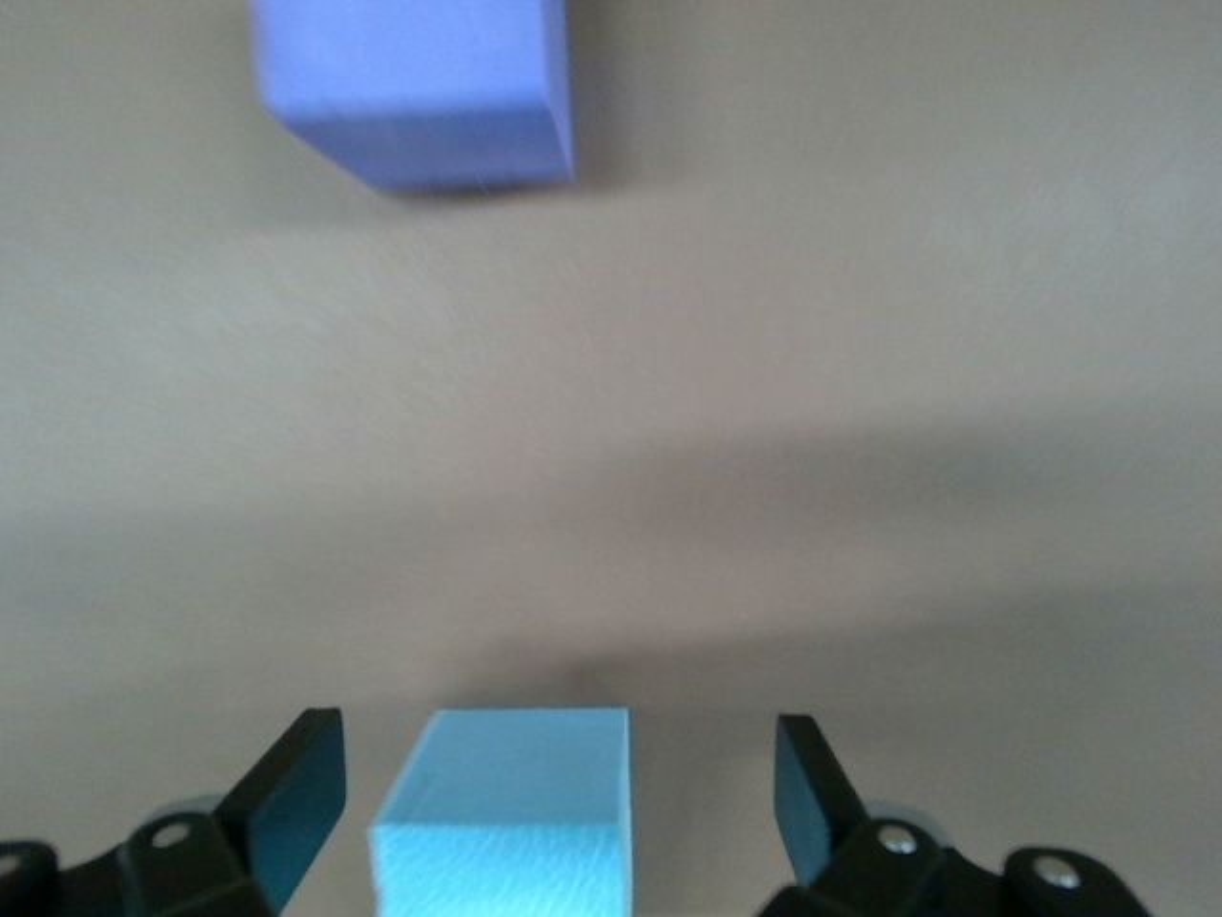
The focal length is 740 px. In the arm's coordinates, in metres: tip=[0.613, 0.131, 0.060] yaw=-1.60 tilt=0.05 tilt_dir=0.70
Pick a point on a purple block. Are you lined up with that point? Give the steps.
Purple block: pixel (421, 85)
Going straight down, the gripper lands at: (585, 641)
Error right in the image ≈ -0.028 m
Error up in the image ≈ 0.138 m
Image right, in the arm's axes = (cos(yaw), sin(yaw)) = (cos(-1.60), sin(-1.60)) = (-0.029, -1.000)
Image up, in the arm's axes = (-sin(yaw), cos(yaw)) = (1.000, -0.029)
Move = error right × image right + error up × image up = -0.028 × (-0.029, -1.000) + 0.138 × (1.000, -0.029) = (0.139, 0.024) m
Goal = tip + move = (0.613, 0.131) + (0.139, 0.024) = (0.752, 0.155) m
Distance to move = √(0.139² + 0.024²) = 0.141 m
Lined up (within 0.02 m)? 0.141 ≥ 0.02, so no
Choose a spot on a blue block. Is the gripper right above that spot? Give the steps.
Blue block: pixel (508, 810)
Going straight down, the gripper lands at: (585, 641)
Error right in the image ≈ -0.013 m
Error up in the image ≈ -0.020 m
Image right, in the arm's axes = (cos(yaw), sin(yaw)) = (cos(-1.60), sin(-1.60)) = (-0.029, -1.000)
Image up, in the arm's axes = (-sin(yaw), cos(yaw)) = (1.000, -0.029)
Move = error right × image right + error up × image up = -0.013 × (-0.029, -1.000) + (-0.020) × (1.000, -0.029) = (-0.020, 0.014) m
Goal = tip + move = (0.613, 0.131) + (-0.020, 0.014) = (0.593, 0.145) m
Distance to move = √((-0.020)² + 0.014²) = 0.024 m
Lined up (within 0.02 m)? 0.024 ≥ 0.02, so no
